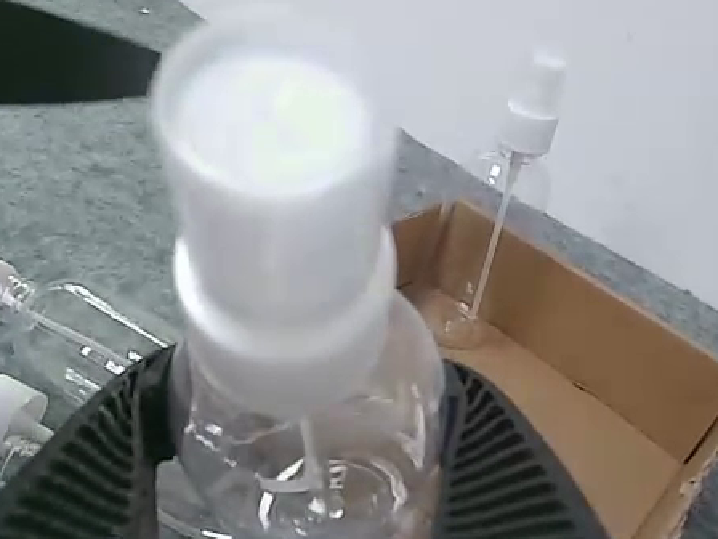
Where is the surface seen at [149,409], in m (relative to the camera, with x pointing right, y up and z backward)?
(-0.031, -0.021, -0.108)

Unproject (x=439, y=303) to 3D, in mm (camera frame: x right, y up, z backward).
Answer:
(43, -18, -385)

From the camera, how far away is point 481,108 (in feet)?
1.73

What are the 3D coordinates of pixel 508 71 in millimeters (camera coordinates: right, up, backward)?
(105, 139, -505)

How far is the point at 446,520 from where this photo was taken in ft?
0.31

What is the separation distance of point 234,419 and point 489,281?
281mm

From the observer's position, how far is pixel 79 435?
9.6 centimetres

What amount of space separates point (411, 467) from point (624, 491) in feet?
0.77

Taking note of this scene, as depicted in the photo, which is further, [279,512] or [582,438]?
[582,438]

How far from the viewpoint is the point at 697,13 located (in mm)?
424

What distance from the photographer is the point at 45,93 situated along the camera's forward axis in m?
0.14

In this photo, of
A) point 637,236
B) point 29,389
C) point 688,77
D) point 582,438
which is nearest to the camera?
point 29,389

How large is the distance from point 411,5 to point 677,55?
0.19 m

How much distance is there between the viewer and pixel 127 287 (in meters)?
0.33

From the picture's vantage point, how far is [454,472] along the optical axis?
101mm

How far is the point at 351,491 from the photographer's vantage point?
0.12 meters

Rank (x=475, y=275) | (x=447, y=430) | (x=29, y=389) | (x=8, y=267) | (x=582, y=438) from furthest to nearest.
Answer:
1. (x=475, y=275)
2. (x=582, y=438)
3. (x=8, y=267)
4. (x=29, y=389)
5. (x=447, y=430)

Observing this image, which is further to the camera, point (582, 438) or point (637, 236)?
point (637, 236)

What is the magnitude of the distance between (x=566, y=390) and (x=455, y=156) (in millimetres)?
242

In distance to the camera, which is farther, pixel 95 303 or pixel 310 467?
pixel 95 303

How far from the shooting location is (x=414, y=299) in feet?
1.26

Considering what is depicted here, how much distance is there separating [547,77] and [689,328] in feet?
0.74
